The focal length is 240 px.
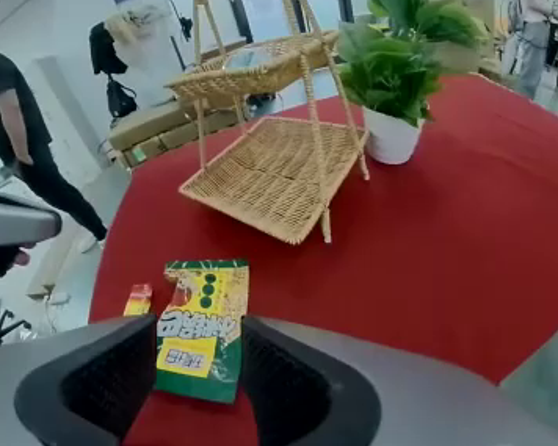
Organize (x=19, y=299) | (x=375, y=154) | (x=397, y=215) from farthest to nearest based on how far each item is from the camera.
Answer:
(x=19, y=299), (x=375, y=154), (x=397, y=215)

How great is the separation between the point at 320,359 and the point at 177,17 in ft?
10.17

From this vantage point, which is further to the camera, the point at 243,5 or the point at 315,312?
the point at 243,5

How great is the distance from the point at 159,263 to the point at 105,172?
9.555 ft

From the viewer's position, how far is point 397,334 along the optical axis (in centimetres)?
24.1

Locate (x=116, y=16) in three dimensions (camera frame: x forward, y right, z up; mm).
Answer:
(1554, -1541, 2218)

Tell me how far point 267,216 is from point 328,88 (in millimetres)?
2875

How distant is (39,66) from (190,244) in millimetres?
3182

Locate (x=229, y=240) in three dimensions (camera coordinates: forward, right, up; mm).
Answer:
(347, -71, -26)

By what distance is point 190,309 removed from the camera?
0.25 metres

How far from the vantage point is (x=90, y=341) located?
60 mm

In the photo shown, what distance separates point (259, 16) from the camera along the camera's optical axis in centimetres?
251.0

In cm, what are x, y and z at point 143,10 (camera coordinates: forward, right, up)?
(164.7, -125.9, 228.0)

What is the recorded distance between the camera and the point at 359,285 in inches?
11.08

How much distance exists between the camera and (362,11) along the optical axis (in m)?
2.82

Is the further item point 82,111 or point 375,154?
point 82,111

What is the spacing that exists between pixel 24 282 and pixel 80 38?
2.90m

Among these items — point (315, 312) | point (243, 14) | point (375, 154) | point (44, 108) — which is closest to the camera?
point (315, 312)

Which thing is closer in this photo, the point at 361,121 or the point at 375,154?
the point at 375,154

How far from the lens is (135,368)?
0.08 m

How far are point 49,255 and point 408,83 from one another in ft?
8.61

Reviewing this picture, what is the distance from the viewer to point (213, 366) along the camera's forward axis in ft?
0.71

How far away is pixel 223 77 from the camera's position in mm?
194
